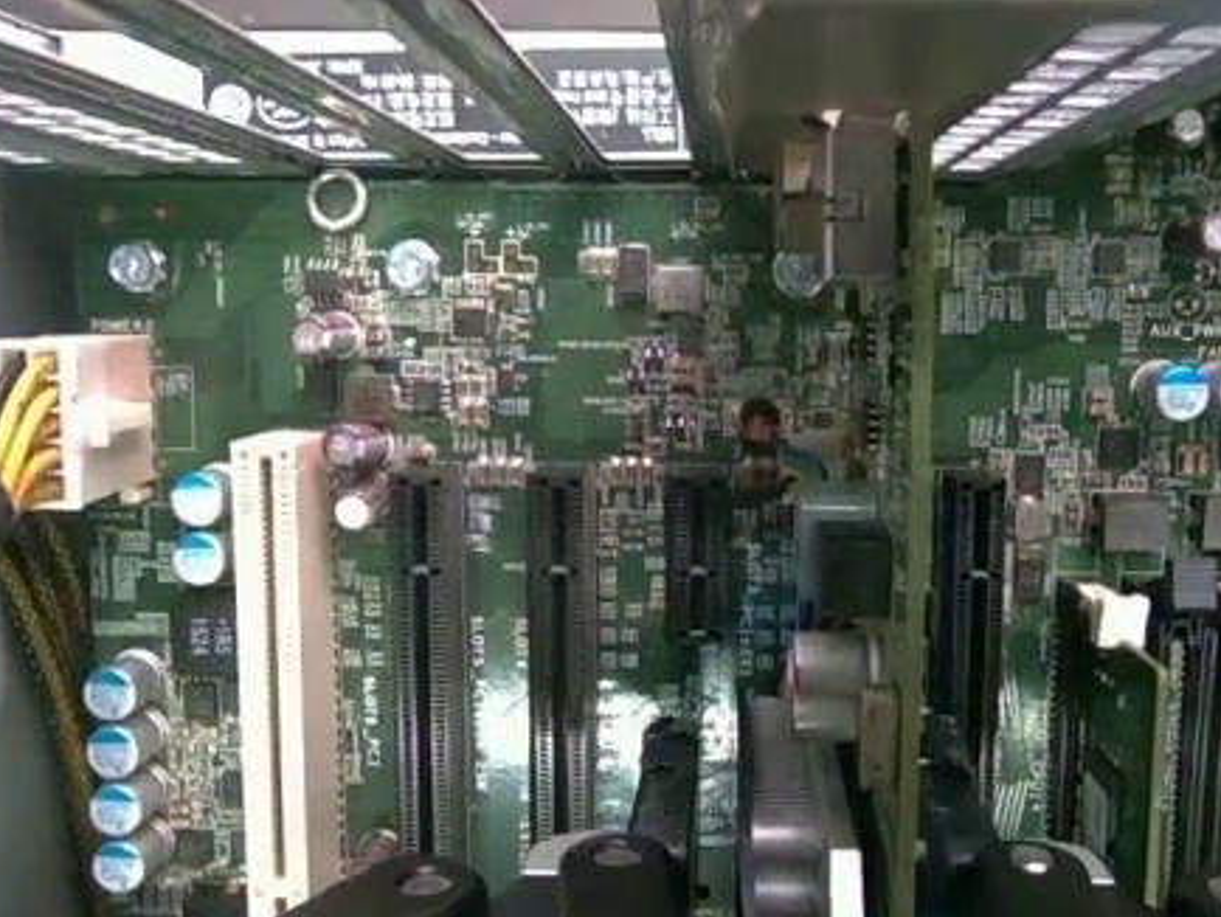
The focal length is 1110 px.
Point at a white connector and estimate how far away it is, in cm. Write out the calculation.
Position in the image: (102, 367)
Edge pixels: (68, 336), (68, 507)
Size in the image = 507 - 336 = 171 px
Physical size: about 2.3 cm
Depth = focal length * physical size / size in the image = 1110 * 2.3 / 171 = 14.9 cm
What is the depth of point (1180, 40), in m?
0.076
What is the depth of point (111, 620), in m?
0.170
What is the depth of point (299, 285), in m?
0.166
